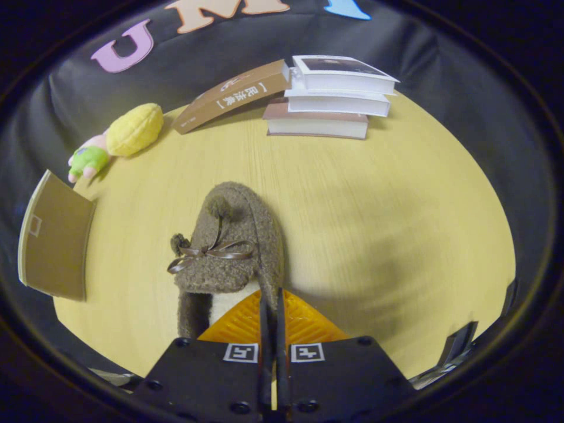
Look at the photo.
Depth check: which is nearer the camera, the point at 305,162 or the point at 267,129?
The point at 305,162
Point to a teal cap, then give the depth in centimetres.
Not in the image
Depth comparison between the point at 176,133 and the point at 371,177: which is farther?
The point at 176,133
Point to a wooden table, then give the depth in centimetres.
376,206, 22cm
